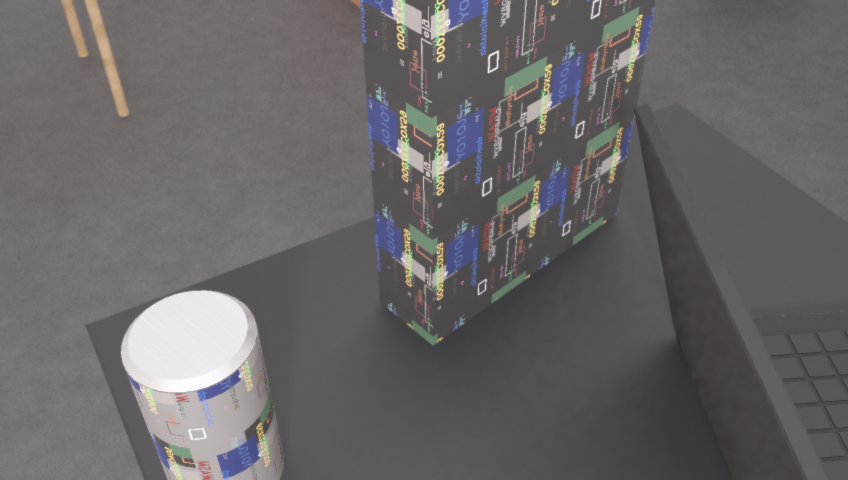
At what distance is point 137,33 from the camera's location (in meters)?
2.744

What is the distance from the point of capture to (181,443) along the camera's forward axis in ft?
1.422

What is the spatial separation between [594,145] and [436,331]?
167 mm

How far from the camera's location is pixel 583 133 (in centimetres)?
57.3

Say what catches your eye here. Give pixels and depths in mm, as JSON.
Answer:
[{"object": "can", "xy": [204, 388], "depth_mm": 407}]

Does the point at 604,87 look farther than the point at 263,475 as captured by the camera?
Yes

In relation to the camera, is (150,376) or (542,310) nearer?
(150,376)

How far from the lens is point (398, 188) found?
513 mm

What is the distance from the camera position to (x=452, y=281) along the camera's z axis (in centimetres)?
55.2

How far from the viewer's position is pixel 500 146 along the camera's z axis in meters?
0.512

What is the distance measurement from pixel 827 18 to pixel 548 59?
2644 millimetres

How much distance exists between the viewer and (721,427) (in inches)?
18.74

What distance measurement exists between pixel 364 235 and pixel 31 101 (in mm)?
2136

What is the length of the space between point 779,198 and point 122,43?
95.51 inches

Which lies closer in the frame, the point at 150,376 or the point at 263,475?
the point at 150,376

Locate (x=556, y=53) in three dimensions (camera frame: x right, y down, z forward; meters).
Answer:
(0.077, -0.108, 0.503)

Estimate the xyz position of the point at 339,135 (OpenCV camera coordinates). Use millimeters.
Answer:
(-227, -281, 2327)

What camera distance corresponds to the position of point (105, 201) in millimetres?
2134
